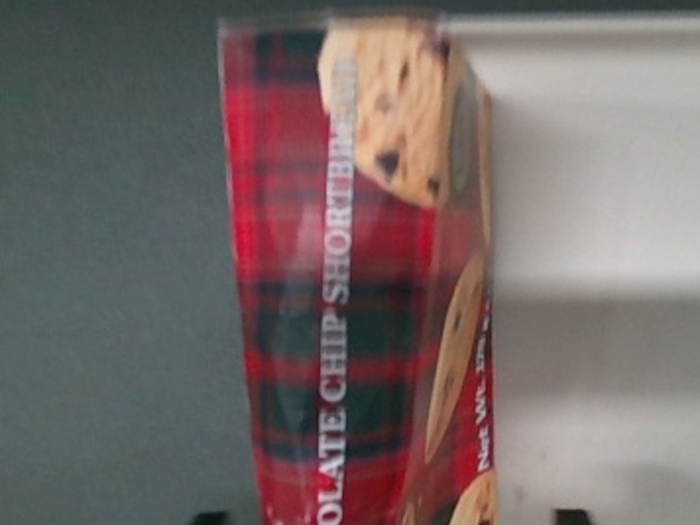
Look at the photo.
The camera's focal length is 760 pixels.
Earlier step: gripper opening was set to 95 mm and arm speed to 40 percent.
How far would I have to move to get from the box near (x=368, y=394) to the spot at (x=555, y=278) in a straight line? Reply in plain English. Around 0.11 m, point to point.
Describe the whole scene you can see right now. A red and green tartan box of chocolate chip shortbread fills the middle of the view, with its lettering running up the side and cookies pictured on it. The left side is a plain dark grey-green surface, and something plain and white is on the right. Small dark tips show at the bottom edge, and the picture is a little blurry.
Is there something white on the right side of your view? Yes, there is something white on the right side.
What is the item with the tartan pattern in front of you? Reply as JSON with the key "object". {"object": "box of chocolate chip shortbread"}
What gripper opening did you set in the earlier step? 95 mm
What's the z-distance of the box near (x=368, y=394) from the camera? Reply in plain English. Somewhere near 0.12 m.
